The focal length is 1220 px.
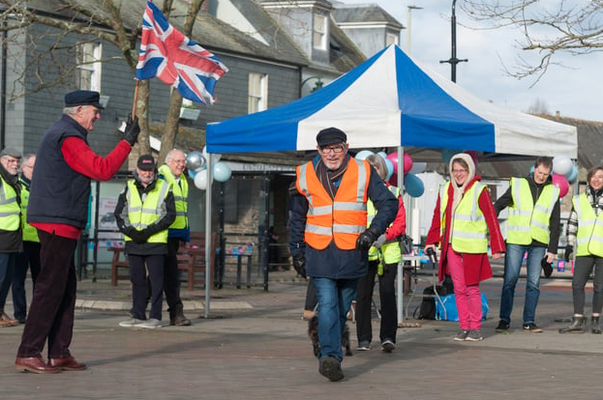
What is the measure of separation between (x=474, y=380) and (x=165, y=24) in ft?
22.0

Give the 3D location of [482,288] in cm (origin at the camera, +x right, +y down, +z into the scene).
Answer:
(346, 169, 2334)

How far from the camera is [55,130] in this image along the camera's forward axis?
9.23 meters

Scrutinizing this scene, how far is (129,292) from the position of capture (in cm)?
1998

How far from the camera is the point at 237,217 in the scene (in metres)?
22.6

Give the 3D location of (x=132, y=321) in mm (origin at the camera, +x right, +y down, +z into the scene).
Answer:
(-1851, 1328, 13380)

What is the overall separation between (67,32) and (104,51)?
1320 centimetres

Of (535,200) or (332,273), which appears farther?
(535,200)

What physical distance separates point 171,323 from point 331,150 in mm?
5199

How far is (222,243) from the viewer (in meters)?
21.7

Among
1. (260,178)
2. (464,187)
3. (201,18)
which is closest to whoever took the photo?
(464,187)

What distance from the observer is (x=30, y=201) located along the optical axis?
9.34 metres

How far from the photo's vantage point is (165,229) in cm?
1308

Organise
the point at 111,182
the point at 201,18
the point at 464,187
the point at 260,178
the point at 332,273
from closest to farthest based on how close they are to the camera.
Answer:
the point at 332,273, the point at 464,187, the point at 260,178, the point at 111,182, the point at 201,18

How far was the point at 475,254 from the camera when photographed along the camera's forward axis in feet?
40.0

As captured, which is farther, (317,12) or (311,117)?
(317,12)

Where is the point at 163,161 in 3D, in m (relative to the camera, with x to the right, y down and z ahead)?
(-2.08, -0.57, 18.37)

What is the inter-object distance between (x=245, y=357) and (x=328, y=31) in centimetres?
3140

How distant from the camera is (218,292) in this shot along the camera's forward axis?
2064 centimetres

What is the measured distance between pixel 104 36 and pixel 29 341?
33.0 feet

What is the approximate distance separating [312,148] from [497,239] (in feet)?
7.33

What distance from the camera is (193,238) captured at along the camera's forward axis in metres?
22.7

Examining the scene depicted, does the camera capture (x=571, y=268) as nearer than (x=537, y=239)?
No
